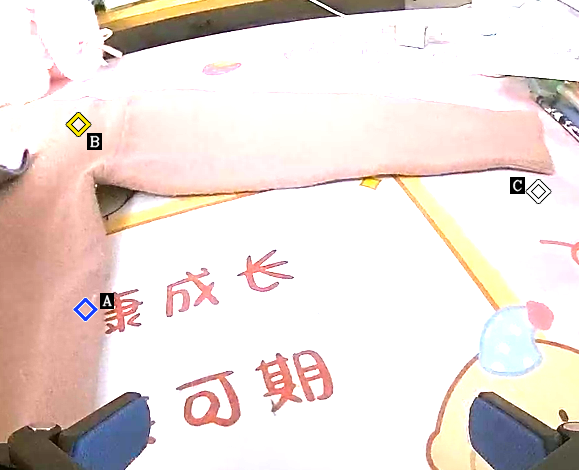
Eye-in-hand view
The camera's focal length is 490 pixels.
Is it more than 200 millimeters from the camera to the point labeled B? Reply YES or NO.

YES

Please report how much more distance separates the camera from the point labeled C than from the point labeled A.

45 millimeters

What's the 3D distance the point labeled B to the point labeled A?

193 millimeters

